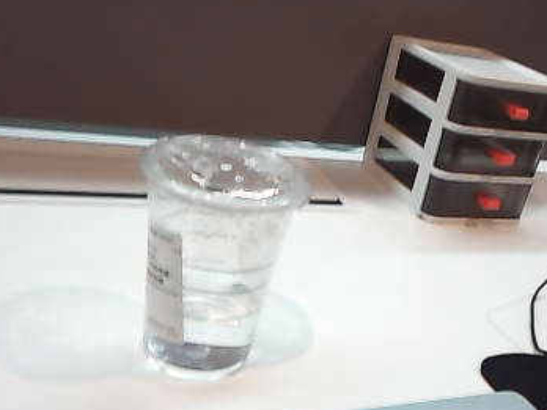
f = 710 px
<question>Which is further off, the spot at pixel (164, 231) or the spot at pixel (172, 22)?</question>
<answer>spot at pixel (172, 22)</answer>
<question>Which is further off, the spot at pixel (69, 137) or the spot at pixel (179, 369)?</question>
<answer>spot at pixel (69, 137)</answer>
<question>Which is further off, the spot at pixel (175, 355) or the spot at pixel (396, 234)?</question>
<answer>spot at pixel (396, 234)</answer>
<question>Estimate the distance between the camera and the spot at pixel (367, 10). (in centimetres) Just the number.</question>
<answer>77.7</answer>
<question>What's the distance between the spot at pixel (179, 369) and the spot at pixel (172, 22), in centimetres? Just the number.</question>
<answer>41.2</answer>
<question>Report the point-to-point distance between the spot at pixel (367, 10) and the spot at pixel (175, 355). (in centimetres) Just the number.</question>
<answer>49.6</answer>
